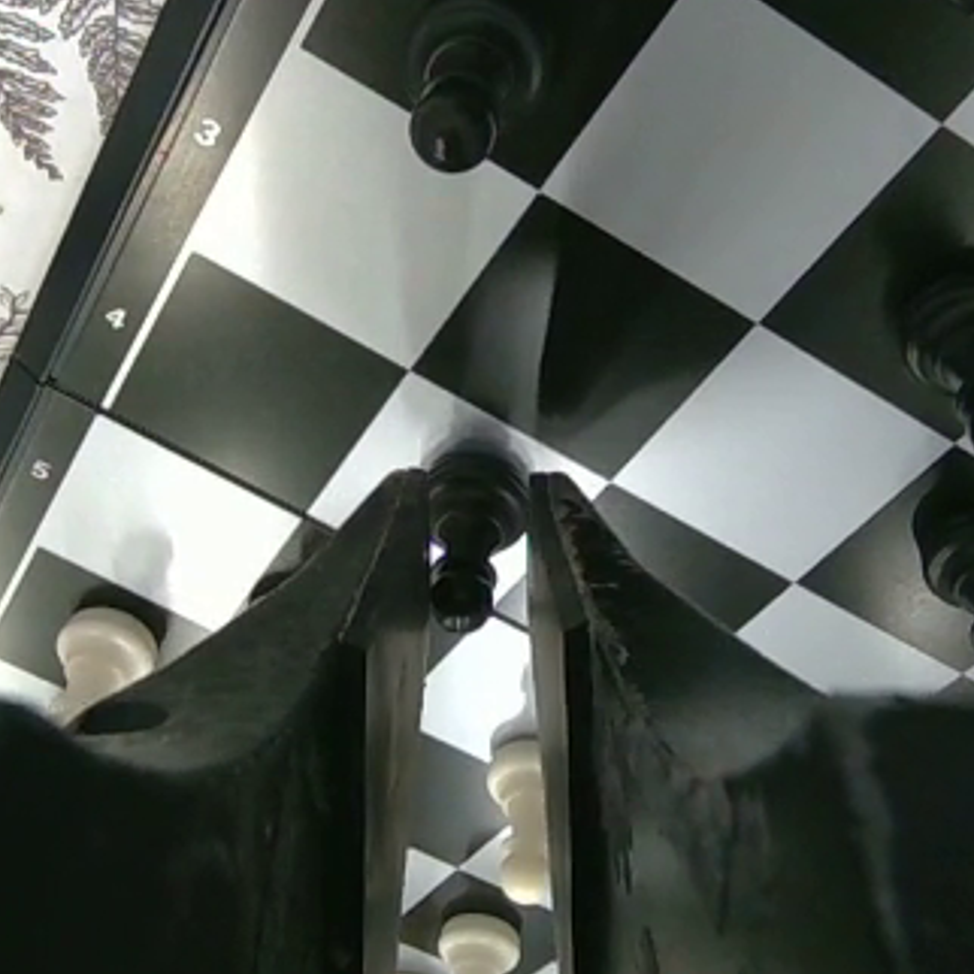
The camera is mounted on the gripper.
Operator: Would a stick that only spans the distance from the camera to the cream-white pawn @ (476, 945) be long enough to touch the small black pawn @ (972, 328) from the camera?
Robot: yes
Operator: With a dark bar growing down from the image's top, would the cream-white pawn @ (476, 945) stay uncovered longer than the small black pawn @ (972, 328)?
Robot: yes
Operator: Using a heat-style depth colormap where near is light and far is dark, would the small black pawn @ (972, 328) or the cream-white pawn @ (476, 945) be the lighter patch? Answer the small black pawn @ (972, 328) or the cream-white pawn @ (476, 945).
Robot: the small black pawn
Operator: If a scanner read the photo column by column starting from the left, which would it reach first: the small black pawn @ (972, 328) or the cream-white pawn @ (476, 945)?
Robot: the cream-white pawn
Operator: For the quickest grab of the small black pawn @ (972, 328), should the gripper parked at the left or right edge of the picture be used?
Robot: right
